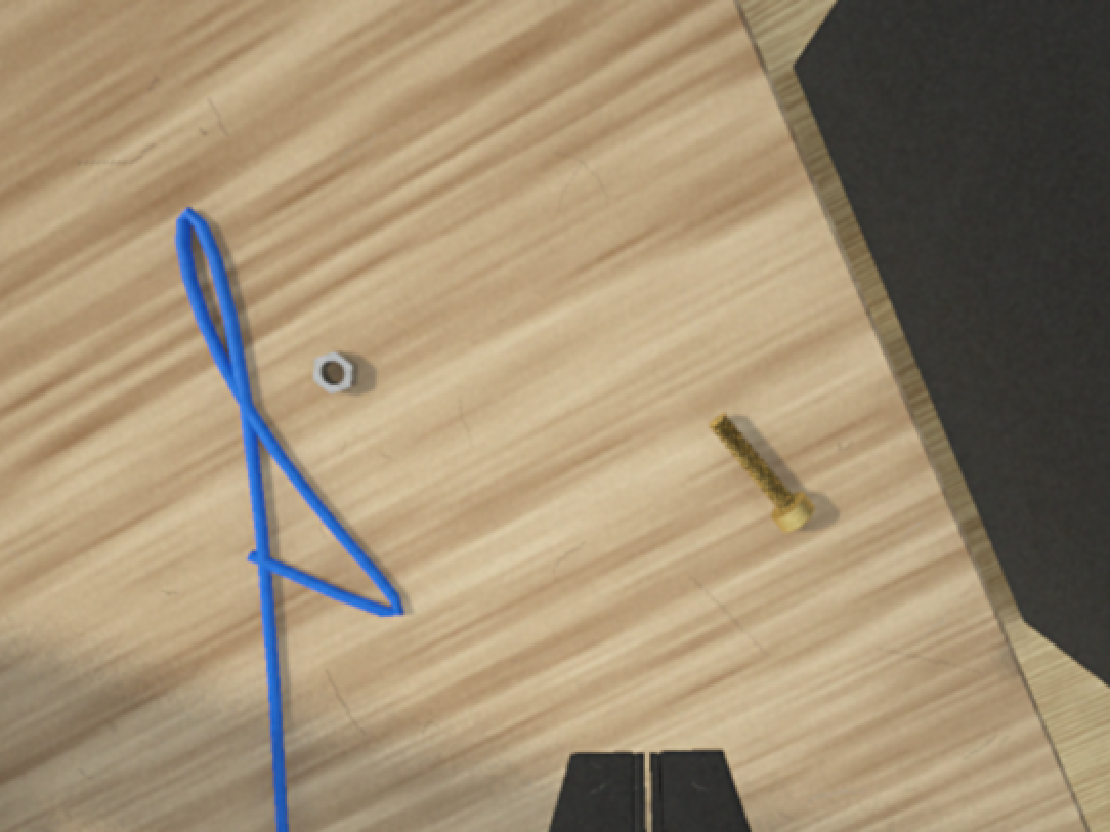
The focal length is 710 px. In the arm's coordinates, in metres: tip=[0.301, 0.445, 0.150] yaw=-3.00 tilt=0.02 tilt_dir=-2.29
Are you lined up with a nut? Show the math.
Nut: pixel (326, 378)
Going straight down, the gripper lands at: (635, 543)
Offset right in the picture ≈ -0.081 m
Offset up in the picture ≈ 0.050 m
Picture right, in the arm's axes = (cos(yaw), sin(yaw)) = (cos(-3.00), sin(-3.00)) = (-0.990, -0.141)
Picture up, in the arm's axes = (-sin(yaw), cos(yaw)) = (0.141, -0.990)
Move = offset right × picture right + offset up × picture up = -0.081 × (-0.990, -0.141) + 0.050 × (0.141, -0.990) = (0.087, -0.038) m
Target = tip + move = (0.301, 0.445) + (0.087, -0.038) = (0.388, 0.407) m
Length of the move = √(0.087² + (-0.038)²) = 0.095 m
Lined up (within 0.02 m)? 0.095 ≥ 0.02, so no
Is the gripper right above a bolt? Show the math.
Bolt: pixel (764, 478)
Going straight down, the gripper lands at: (635, 543)
Offset right in the picture ≈ 0.035 m
Offset up in the picture ≈ 0.019 m
Picture right, in the arm's axes = (cos(yaw), sin(yaw)) = (cos(-3.00), sin(-3.00)) = (-0.990, -0.141)
Picture up, in the arm's axes = (-sin(yaw), cos(yaw)) = (0.141, -0.990)
Move = offset right × picture right + offset up × picture up = 0.035 × (-0.990, -0.141) + 0.019 × (0.141, -0.990) = (-0.032, -0.024) m
Target = tip + move = (0.301, 0.445) + (-0.032, -0.024) = (0.269, 0.421) m
Length of the move = √((-0.032)² + (-0.024)²) = 0.040 m
Lined up (within 0.02 m)? 0.040 ≥ 0.02, so no
